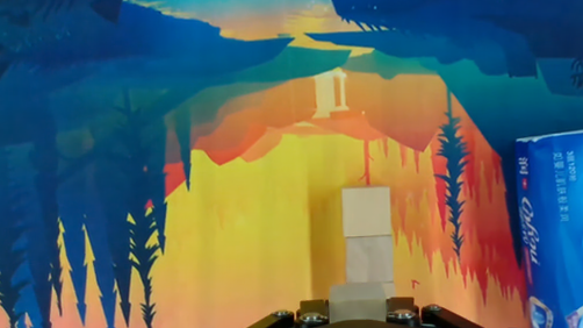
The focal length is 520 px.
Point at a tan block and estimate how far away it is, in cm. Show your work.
Location: (365, 200)
Endpoints: (365, 187), (367, 235)
Apparent span = √((367 − 365)² + (235 − 187)²) = 48 px
True span ≈ 2.9 cm
Depth = focal length × true span / apparent span = 520 × 2.9 / 48 = 31.4 cm
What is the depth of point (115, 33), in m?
0.328
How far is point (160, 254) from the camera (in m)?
0.336
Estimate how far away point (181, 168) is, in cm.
33.4
